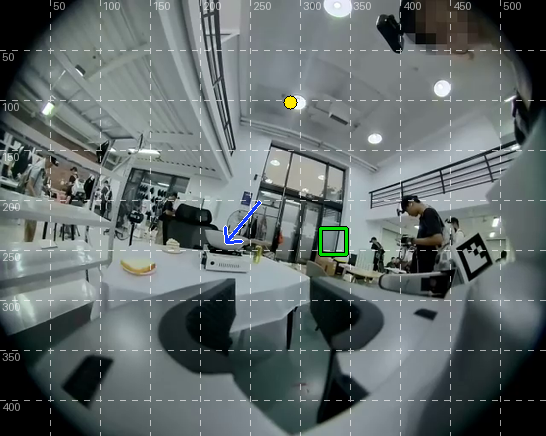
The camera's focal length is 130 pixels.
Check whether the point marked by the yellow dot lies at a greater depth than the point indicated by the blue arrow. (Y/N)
Y
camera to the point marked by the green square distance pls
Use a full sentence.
The image puts the point marked by the green square at a depth of 4.85 m.
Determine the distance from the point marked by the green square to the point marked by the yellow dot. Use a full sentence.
The vector from the point marked by the green square to the point marked by the yellow dot has a length of 5.15 m.
